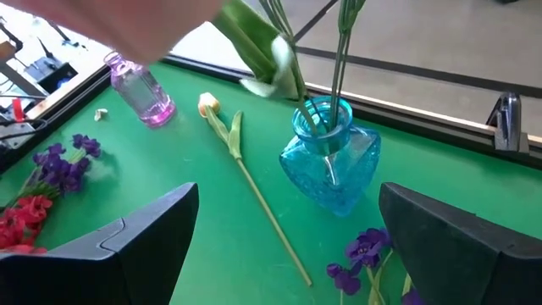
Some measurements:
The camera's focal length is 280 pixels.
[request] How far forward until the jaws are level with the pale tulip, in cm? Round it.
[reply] Around 33 centimeters.
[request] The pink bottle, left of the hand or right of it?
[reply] Left.
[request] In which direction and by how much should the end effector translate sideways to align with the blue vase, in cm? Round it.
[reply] Right 4 centimeters.
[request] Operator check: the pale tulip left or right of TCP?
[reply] Left.
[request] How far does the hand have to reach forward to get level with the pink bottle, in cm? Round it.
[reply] Around 34 centimeters.
